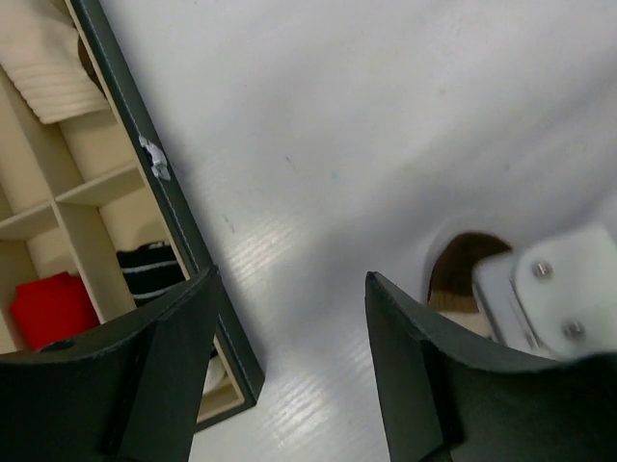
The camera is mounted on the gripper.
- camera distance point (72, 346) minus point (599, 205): -20.4 centimeters
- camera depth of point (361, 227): 28.0 centimeters
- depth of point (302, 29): 28.8 centimeters
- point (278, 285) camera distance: 28.0 centimeters
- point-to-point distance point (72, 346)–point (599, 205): 33.6 centimeters
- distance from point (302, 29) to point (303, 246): 16.7 centimeters
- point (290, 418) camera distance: 27.5 centimeters
